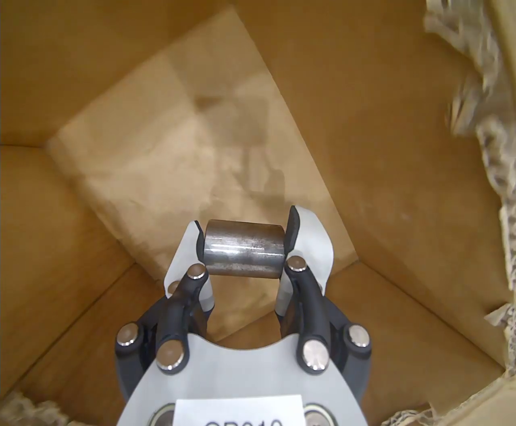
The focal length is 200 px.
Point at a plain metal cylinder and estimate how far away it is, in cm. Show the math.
Pixel: (240, 249)
Endpoints: (242, 276), (246, 222)
Size in the image = sqrt((246 - 242)^2 + (276 - 222)^2) = 54 px
True size ≈ 3.1 cm
Depth = focal length * true size / size in the image = 200 * 3.1 / 54 = 11.5 cm
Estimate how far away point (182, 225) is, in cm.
20.8
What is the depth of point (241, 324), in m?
0.241
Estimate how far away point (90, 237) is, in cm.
17.9
